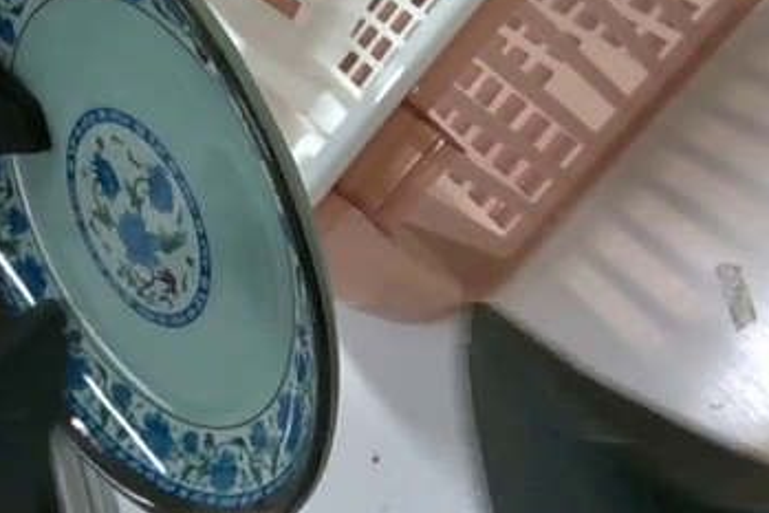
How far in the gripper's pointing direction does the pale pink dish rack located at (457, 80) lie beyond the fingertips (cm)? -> Measured along the approach axis, the fingertips are short of the pale pink dish rack located at (457, 80) by 17.2 cm.
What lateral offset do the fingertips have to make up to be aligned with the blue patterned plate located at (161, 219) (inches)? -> To be in line with the blue patterned plate located at (161, 219), the fingertips should slide 0.9 in left.
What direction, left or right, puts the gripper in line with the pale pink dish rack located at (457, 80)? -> With the gripper as reference, the pale pink dish rack located at (457, 80) sits to the right.
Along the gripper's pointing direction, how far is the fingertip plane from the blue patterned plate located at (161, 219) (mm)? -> The axial distance from the jaws to the blue patterned plate located at (161, 219) is 36 mm.
